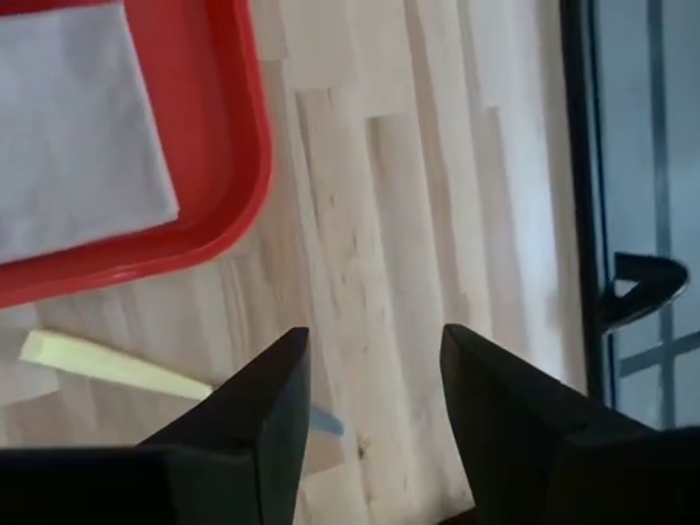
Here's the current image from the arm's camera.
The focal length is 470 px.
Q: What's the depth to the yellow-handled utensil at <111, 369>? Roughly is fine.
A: 0.27 meters
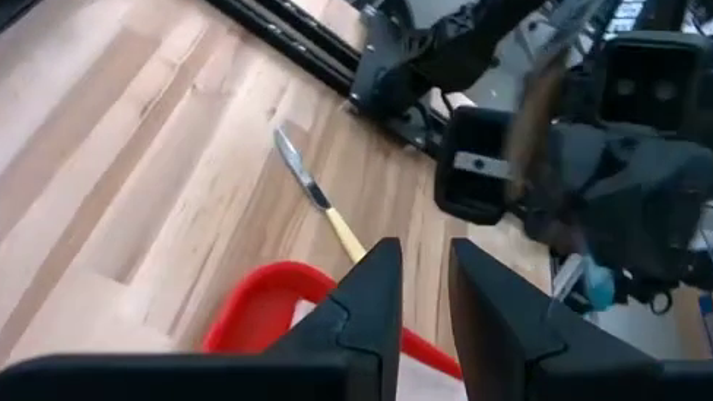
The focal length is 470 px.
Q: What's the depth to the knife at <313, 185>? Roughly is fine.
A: 0.53 meters
